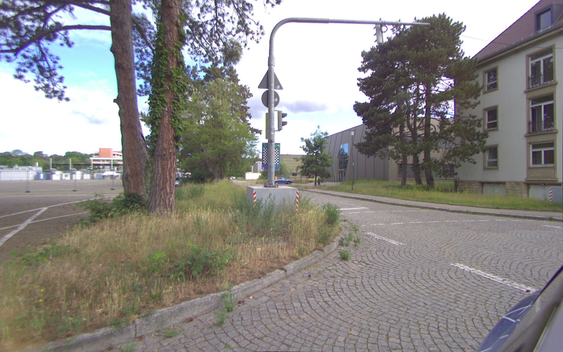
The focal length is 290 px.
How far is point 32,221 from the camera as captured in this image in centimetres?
830

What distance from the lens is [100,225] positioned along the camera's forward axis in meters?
7.01

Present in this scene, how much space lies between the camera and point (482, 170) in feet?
91.3

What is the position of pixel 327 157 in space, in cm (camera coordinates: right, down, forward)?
(633, -187, 3664)

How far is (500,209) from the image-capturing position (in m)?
13.2

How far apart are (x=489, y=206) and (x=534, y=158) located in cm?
1420

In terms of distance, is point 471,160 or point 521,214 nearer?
point 521,214

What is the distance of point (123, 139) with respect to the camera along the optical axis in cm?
864

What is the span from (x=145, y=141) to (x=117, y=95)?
147 centimetres

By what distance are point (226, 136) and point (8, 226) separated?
34.8 metres

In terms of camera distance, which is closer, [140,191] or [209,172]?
[140,191]

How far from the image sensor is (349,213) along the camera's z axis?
11950mm

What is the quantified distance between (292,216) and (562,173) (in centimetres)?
2506

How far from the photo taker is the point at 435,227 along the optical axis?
27.4 ft

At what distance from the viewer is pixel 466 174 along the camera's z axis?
2951 centimetres

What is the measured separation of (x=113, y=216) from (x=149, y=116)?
9.07ft

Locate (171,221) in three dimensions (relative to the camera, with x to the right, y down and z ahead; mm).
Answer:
(-2414, 1057, 6630)

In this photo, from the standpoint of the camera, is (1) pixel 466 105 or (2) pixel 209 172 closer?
(1) pixel 466 105

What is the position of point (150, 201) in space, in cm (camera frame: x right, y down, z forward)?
(-350, 78, 802)

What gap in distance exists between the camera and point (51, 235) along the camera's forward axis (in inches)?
259

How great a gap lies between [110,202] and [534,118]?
30.2m

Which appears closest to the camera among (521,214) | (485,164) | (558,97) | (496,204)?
(521,214)

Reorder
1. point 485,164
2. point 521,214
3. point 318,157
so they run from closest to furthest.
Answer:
point 521,214 < point 485,164 < point 318,157
